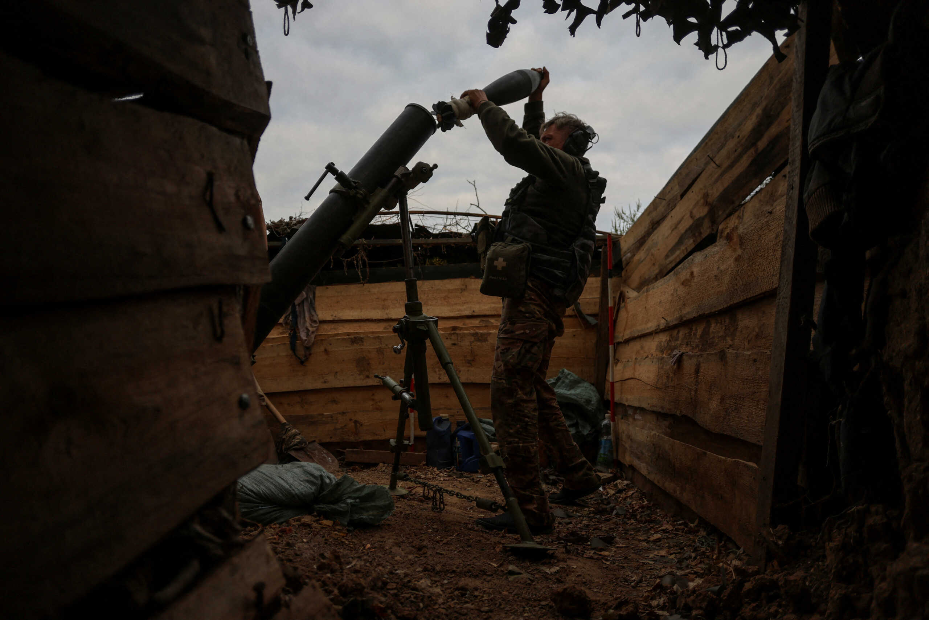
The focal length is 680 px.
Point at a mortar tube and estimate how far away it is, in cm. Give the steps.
Location: (337, 217)
Endpoints: (252, 351), (425, 109)
Apparent size = sqrt((425 - 252)^2 + (351 - 109)^2) = 297 px
Actual size ≈ 107.5 cm
Distance from the camera = focal length * actual size / apparent size = 680 * 107.5 / 297 = 246.1 cm
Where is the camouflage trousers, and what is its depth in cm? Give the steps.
Location: (531, 401)
Endpoints: (530, 281), (543, 524)
Apparent size = sqrt((543 - 530)^2 + (524 - 281)^2) = 243 px
Actual size ≈ 98.1 cm
Distance from the camera = focal length * actual size / apparent size = 680 * 98.1 / 243 = 274.5 cm
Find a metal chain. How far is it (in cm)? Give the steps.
Location: (441, 494)
Endpoints: (397, 477), (505, 509)
Apparent size = sqrt((505 - 397)^2 + (509 - 477)^2) = 113 px
Actual size ≈ 48.8 cm
Distance from the camera = focal length * actual size / apparent size = 680 * 48.8 / 113 = 293.7 cm
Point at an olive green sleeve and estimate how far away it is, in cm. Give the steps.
Location: (527, 148)
Endpoints: (478, 112), (571, 178)
Apparent size = sqrt((571 - 478)^2 + (178 - 112)^2) = 114 px
Actual size ≈ 46.2 cm
Distance from the camera = focal length * actual size / apparent size = 680 * 46.2 / 114 = 275.6 cm
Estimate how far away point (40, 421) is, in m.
0.973
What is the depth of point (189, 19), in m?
1.211
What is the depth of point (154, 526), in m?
1.048
